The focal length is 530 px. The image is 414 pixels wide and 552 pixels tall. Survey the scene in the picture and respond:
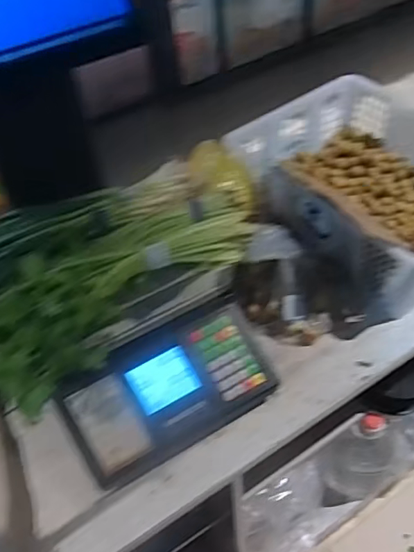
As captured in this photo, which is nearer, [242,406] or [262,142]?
[242,406]

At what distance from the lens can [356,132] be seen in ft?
3.914

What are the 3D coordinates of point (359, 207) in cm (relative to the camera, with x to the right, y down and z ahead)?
(29.5, -12.4, 105.5)

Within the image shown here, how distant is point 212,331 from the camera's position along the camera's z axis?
794mm

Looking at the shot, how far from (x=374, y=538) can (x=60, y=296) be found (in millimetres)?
1127

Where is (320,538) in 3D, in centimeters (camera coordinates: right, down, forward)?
(30.4, 70.0, 131.9)

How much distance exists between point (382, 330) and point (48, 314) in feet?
1.785

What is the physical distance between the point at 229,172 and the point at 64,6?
1.172 ft

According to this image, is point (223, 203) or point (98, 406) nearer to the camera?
point (98, 406)

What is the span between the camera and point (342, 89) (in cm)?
117.2

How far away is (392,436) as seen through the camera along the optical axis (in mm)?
1199

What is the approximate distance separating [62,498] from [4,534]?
0.102m

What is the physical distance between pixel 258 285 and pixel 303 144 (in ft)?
1.302

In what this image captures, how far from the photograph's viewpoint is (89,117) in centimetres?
277.6

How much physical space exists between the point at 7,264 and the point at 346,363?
1.760ft

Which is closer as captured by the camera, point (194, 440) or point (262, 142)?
point (194, 440)

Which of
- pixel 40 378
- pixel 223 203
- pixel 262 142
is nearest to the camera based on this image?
pixel 40 378

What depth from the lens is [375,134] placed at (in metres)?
1.177

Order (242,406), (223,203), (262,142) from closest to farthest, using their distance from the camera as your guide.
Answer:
(242,406)
(223,203)
(262,142)

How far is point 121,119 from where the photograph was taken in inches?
112.53

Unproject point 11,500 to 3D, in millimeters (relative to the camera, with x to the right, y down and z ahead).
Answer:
(-270, 311, 703)

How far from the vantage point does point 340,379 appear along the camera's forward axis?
834mm

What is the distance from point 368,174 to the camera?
1.108 meters
